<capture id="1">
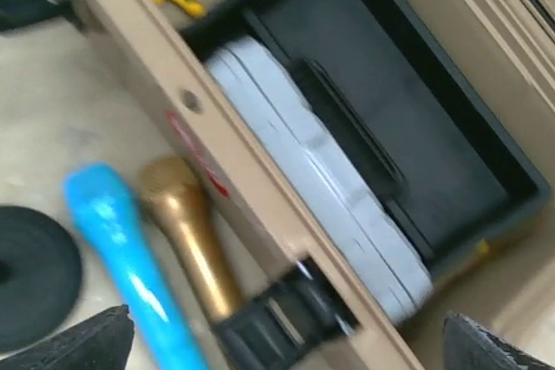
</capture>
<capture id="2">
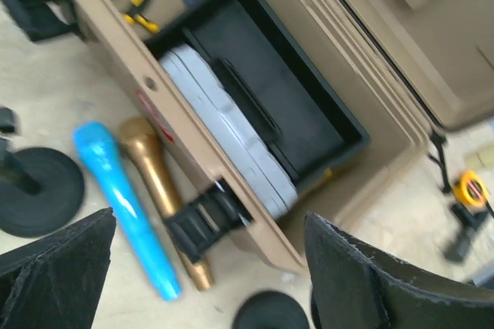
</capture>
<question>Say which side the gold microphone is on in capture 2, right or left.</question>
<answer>left</answer>
